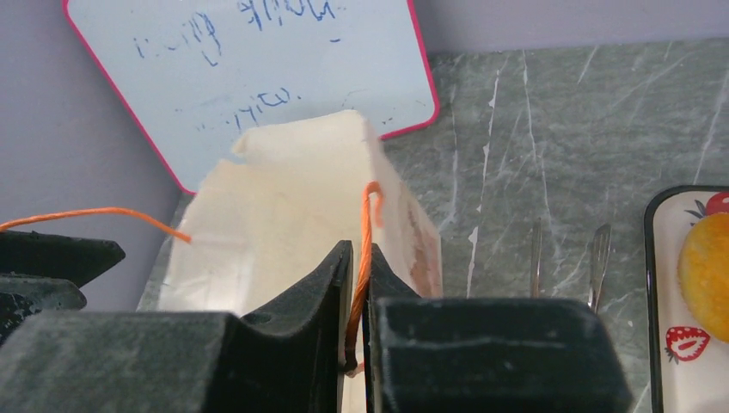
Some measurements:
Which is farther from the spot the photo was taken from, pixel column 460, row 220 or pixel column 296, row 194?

pixel column 460, row 220

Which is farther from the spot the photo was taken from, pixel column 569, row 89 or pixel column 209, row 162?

pixel column 209, row 162

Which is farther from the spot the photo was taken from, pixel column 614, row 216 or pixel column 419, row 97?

pixel column 419, row 97

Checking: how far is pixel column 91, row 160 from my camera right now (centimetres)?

53.7

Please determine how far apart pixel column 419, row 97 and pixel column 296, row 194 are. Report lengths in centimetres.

27.7

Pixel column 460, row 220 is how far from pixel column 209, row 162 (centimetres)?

37.9

